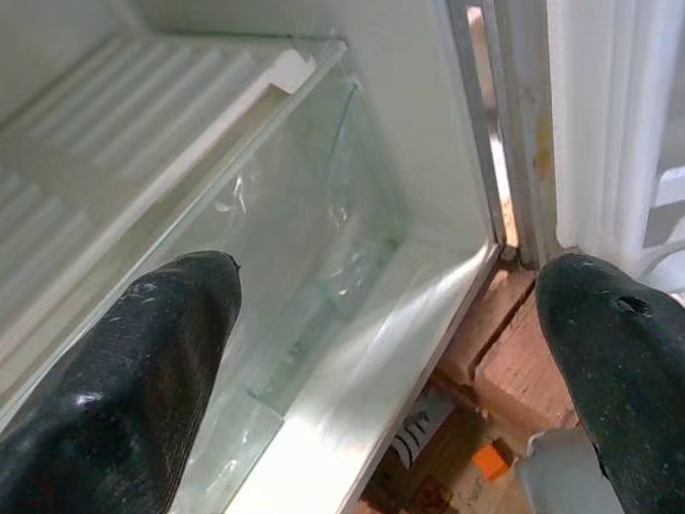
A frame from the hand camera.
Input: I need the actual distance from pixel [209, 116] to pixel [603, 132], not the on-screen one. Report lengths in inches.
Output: 9 inches
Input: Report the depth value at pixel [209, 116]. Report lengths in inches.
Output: 12 inches
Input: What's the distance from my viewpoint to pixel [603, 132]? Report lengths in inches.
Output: 11 inches
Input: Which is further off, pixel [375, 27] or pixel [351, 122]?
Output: pixel [351, 122]
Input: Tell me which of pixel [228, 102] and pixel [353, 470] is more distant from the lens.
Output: pixel [353, 470]
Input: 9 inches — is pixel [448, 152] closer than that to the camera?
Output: no
